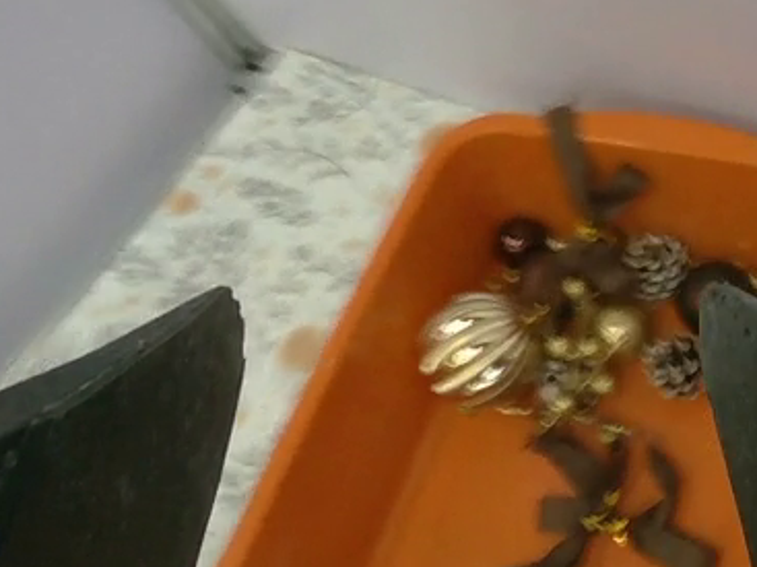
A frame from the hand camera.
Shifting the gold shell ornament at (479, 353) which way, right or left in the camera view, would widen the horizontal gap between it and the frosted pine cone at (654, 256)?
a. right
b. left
b
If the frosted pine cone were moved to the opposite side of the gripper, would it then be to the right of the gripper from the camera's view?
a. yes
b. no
b
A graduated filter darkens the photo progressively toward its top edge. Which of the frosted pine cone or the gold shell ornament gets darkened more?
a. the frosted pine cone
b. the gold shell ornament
a
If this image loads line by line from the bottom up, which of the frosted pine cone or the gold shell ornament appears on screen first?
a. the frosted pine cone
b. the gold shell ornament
b
